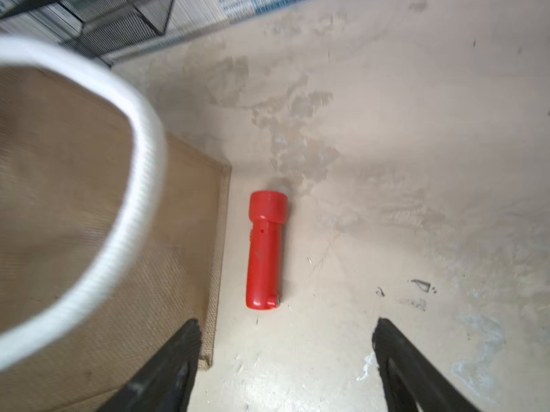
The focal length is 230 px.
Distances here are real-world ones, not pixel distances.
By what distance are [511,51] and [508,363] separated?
0.28 m

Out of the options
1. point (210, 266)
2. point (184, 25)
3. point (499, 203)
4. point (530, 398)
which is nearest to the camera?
point (530, 398)

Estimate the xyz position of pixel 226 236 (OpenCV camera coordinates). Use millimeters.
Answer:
(-66, 40, 327)

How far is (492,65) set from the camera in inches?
9.05

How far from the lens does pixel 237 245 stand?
1.033ft

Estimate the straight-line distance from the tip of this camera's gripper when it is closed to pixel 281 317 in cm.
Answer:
17.8

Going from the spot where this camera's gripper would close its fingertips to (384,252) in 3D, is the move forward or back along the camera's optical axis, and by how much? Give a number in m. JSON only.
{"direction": "forward", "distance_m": 0.135}

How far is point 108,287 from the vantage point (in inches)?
3.68

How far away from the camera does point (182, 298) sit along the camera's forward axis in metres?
0.27

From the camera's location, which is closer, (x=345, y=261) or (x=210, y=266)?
(x=345, y=261)

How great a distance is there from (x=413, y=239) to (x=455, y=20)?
0.25 m

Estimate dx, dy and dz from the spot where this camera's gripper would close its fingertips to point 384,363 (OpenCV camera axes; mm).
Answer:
(35, 6, -10)

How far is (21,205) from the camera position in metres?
0.16

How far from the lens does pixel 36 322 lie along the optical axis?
0.09 metres

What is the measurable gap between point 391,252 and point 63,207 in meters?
0.28

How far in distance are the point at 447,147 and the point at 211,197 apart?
28.6 cm

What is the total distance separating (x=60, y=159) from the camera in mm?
175

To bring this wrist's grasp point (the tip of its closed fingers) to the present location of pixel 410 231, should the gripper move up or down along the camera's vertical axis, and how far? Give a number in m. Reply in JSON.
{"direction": "up", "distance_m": 0.026}

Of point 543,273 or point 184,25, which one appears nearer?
point 543,273

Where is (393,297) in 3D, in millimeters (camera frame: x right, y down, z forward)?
(114, 82, 217)

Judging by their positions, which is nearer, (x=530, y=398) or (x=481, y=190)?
(x=530, y=398)

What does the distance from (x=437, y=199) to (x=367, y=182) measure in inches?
2.73

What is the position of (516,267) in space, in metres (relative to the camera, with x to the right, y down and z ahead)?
(0.203, 0.049, 0.182)

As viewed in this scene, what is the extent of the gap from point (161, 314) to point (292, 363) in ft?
0.47

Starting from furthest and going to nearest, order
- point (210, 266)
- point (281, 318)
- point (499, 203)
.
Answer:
1. point (210, 266)
2. point (281, 318)
3. point (499, 203)

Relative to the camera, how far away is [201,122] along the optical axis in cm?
41.8

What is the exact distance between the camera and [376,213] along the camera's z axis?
9.61 inches
